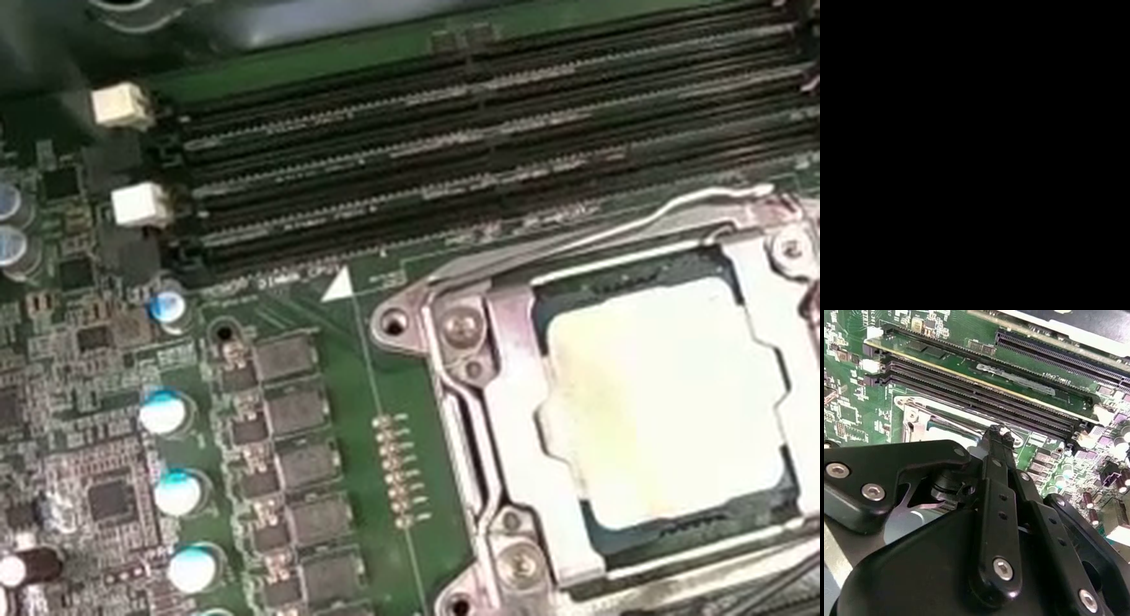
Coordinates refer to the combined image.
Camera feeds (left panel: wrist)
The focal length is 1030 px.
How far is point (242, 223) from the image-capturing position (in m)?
0.21

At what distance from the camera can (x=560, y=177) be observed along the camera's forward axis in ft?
0.69

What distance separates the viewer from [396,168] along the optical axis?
0.21 meters

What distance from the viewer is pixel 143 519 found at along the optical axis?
0.20m

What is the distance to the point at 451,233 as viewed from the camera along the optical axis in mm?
210

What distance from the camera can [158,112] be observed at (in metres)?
0.20

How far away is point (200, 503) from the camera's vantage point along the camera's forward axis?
195 mm

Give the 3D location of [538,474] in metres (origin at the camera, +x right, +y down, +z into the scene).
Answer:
(0.025, 0.032, 0.195)

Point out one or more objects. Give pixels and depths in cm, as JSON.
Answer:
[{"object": "cpu cover", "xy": [502, 459], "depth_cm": 19.6}]

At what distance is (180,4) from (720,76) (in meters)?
0.11

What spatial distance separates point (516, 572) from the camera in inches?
7.57

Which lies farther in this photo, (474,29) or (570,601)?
(474,29)

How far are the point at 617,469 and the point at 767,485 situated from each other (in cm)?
2.9

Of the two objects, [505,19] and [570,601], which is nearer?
[570,601]

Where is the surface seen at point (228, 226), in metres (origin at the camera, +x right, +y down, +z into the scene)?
(-0.035, -0.016, 0.208)

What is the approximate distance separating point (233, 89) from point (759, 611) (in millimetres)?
148
